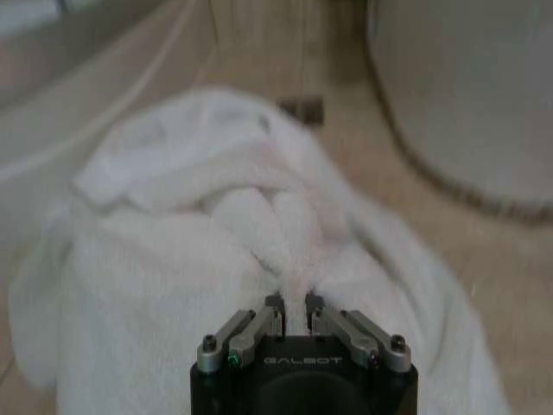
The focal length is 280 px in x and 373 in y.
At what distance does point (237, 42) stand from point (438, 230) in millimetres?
692

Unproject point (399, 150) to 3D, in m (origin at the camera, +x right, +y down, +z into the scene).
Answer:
(0.201, -0.073, 0.465)

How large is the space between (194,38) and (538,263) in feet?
2.476

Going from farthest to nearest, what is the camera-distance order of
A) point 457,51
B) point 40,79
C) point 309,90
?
point 309,90, point 40,79, point 457,51

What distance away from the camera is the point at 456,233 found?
355 millimetres

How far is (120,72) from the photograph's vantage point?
47.2 centimetres

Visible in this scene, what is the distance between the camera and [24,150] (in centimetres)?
36.9

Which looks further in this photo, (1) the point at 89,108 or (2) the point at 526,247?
(1) the point at 89,108

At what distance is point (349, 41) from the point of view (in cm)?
75.7

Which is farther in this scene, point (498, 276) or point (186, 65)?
point (186, 65)

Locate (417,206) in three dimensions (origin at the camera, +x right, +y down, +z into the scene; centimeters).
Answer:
(19.4, -0.3, 38.8)

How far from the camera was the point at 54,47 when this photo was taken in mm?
392

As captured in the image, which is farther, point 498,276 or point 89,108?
point 89,108

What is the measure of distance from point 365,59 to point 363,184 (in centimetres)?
36.9

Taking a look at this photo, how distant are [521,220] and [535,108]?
4.69 inches

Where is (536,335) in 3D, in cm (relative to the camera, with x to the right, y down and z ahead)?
(25.2, 9.3, 27.1)

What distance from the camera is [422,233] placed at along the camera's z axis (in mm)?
360

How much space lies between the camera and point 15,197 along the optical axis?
37.1 centimetres

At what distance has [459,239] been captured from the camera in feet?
1.144

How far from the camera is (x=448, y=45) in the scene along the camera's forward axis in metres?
0.316

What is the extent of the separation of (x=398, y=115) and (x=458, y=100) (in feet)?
0.325

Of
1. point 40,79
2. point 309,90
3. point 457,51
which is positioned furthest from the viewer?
point 309,90

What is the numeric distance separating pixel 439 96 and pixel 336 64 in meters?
0.386
